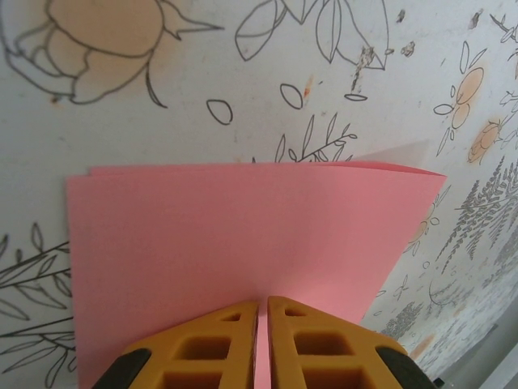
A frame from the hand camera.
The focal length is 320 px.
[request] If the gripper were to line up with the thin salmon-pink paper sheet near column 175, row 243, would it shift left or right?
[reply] Left.
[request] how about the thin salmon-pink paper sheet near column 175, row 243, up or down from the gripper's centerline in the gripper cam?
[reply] Up.
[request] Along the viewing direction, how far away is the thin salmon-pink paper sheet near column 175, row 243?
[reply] About 2.5 inches.
